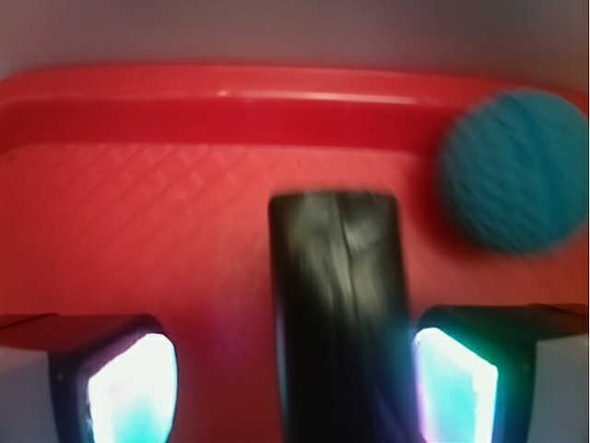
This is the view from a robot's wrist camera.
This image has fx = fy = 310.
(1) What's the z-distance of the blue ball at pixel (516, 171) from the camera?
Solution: 7.4 centimeters
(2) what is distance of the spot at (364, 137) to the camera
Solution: 9.9 centimeters
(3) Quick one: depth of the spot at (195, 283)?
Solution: 9.5 centimeters
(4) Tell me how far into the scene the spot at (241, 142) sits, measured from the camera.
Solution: 10.2 centimeters
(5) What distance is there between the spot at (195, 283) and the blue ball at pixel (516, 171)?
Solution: 9.5 centimeters
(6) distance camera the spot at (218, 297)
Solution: 9.5 centimeters
